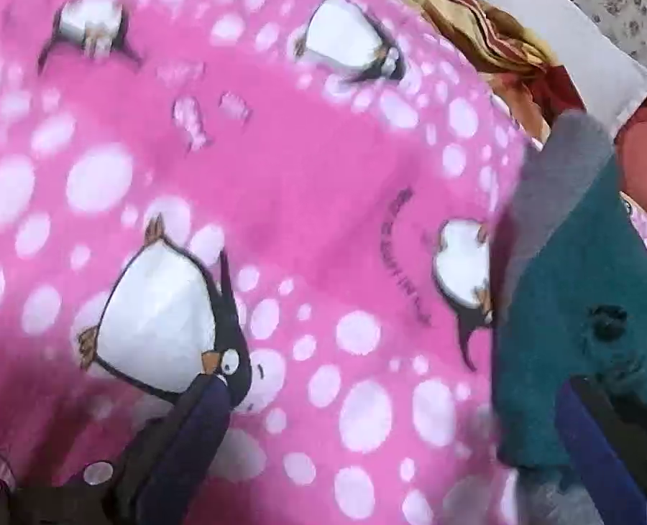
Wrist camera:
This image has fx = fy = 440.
- sensor-to-pixel (456,332) distance (inches): 5.9
- sensor-to-pixel (185,360) distance (inches): 4.2
- sensor-to-pixel (164,309) distance (inches): 4.3
- sensor-to-pixel (84,268) distance (inches): 4.0
